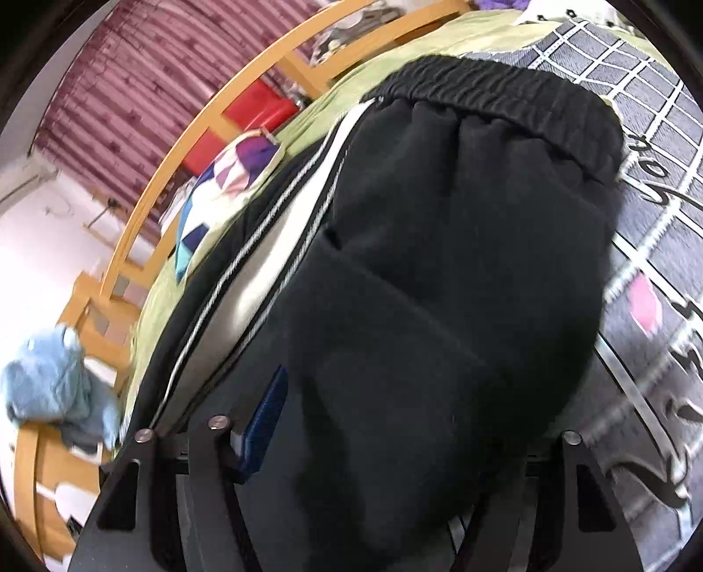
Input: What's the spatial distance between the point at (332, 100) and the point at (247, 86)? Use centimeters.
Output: 29.0 centimeters
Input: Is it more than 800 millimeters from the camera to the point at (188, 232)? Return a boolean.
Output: false
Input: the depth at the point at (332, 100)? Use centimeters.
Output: 52.0 centimeters
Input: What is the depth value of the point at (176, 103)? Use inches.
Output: 50.0 inches
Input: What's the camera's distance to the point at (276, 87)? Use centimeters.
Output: 140.7 centimeters
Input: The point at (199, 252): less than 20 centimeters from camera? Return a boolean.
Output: false
